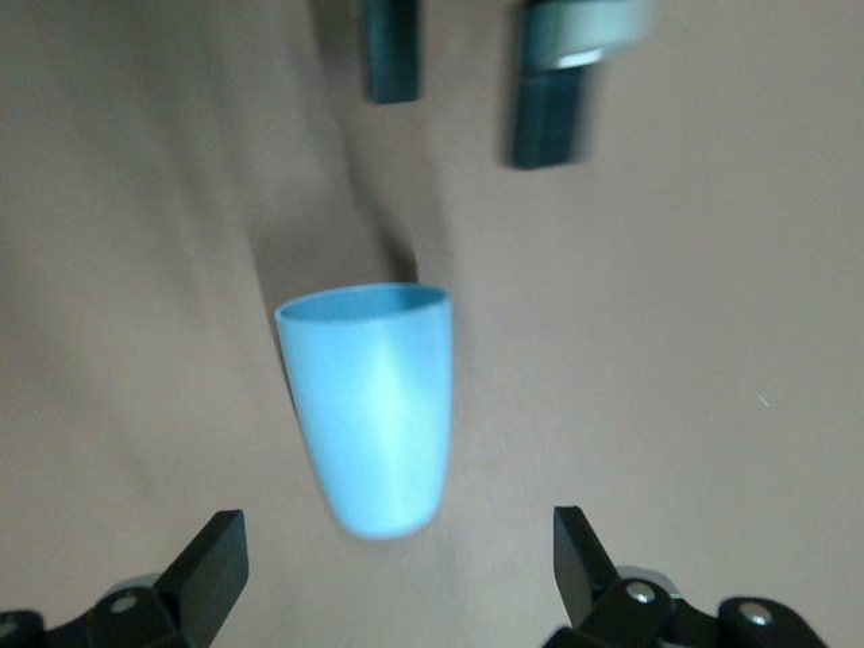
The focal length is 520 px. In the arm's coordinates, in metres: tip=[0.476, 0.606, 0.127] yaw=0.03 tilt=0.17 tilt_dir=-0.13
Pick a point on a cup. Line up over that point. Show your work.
Cup: at (367, 350)
Going straight down, the gripper lands at: (384, 441)
Error right in the image ≈ -0.007 m
Error up in the image ≈ 0.042 m
Image right, in the arm's axes = (cos(yaw), sin(yaw)) = (cos(0.03), sin(0.03)) = (1.000, 0.030)
Image up, in the arm's axes = (-sin(yaw), cos(yaw)) = (-0.030, 1.000)
Move = error right × image right + error up × image up = -0.007 × (1.000, 0.030) + 0.042 × (-0.030, 1.000) = (-0.008, 0.042) m
Goal = tip + move = (0.476, 0.606) + (-0.008, 0.042) = (0.468, 0.648) m
Length of the move = √((-0.008)² + 0.042²) = 0.043 m
Lined up before moving (within 0.02 m)? 0.043 ≥ 0.02, so no
